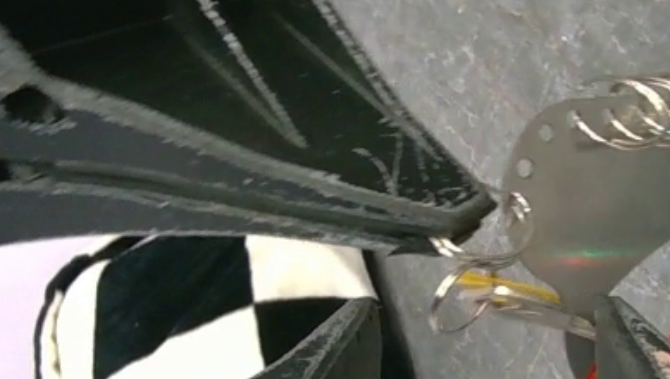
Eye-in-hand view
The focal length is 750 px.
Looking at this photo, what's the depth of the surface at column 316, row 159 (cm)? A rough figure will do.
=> 15
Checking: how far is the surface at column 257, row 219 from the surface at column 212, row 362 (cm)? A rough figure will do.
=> 50
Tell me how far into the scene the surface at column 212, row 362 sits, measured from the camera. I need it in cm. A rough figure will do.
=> 62
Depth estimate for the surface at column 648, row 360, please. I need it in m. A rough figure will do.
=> 0.10
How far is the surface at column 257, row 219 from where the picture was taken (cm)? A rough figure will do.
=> 15
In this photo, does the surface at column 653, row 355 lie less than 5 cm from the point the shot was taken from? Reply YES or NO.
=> NO
